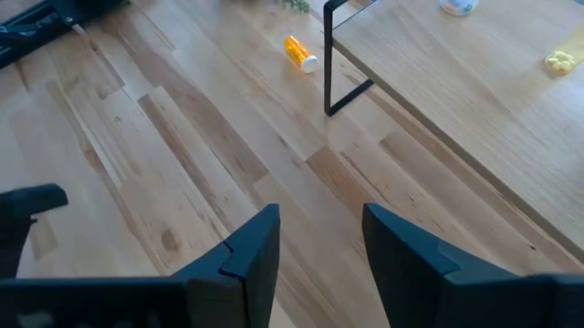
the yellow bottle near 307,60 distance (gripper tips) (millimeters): 376
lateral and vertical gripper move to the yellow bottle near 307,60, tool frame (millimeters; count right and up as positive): [3, 47]
